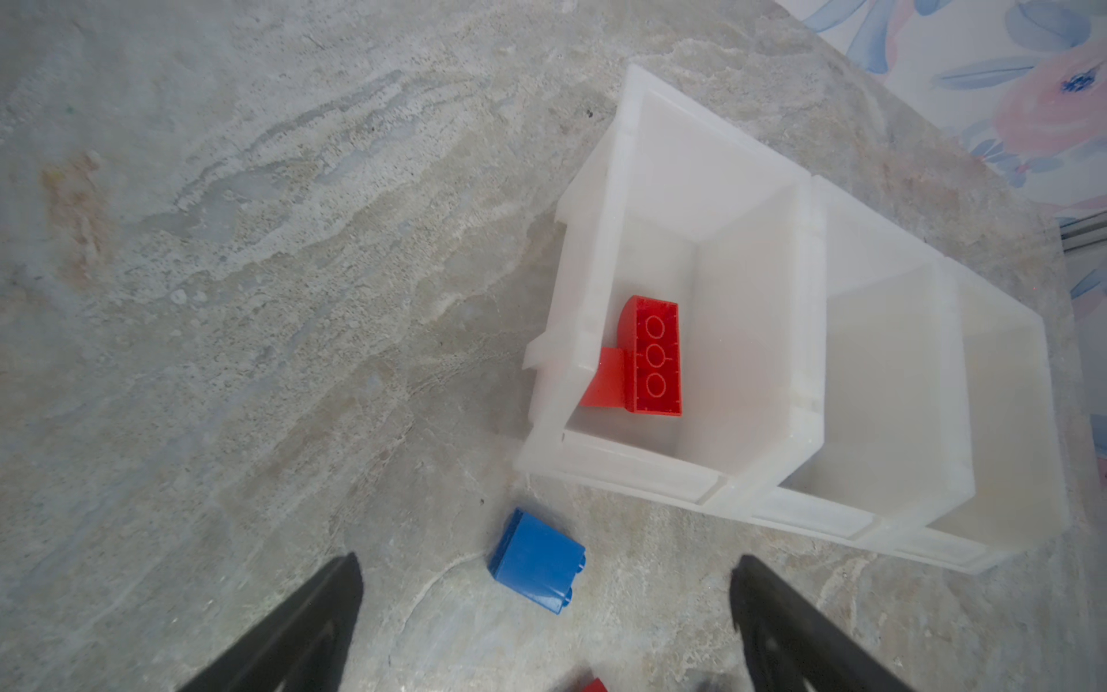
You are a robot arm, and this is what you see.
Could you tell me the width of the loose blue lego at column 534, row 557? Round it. ~4 cm.
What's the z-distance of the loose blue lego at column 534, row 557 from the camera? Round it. ~19 cm.
